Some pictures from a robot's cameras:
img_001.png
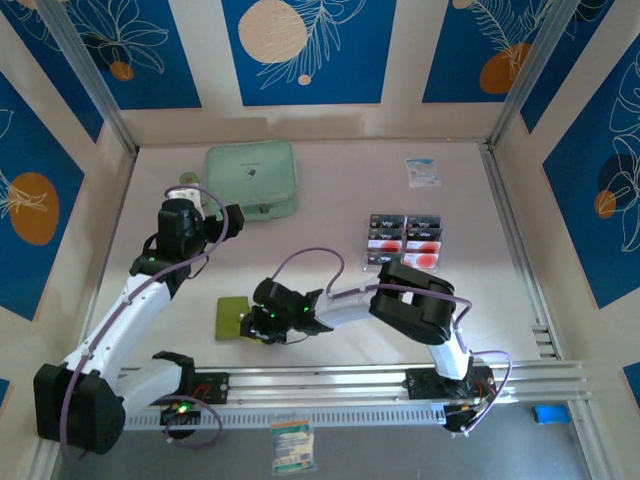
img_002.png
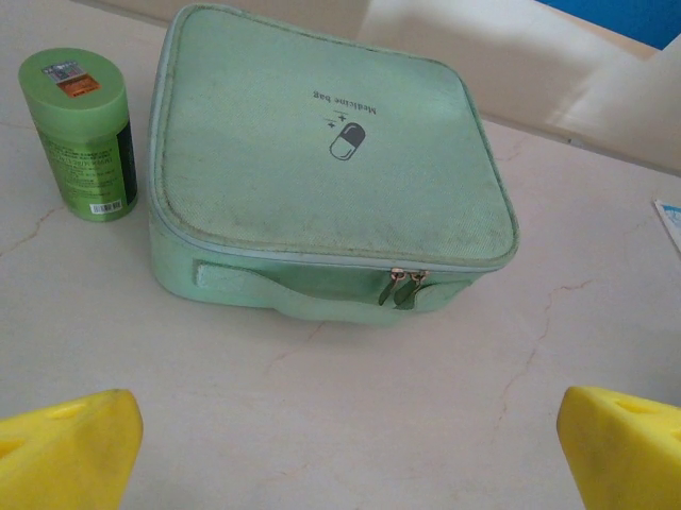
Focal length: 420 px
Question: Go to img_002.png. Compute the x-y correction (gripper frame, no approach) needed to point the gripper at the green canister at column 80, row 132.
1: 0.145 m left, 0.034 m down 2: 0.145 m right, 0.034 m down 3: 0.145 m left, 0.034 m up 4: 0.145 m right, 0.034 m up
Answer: 3

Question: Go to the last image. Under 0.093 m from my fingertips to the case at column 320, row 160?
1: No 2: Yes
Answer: 1

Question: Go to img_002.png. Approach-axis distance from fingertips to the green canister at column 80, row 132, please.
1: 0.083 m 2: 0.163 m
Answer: 2

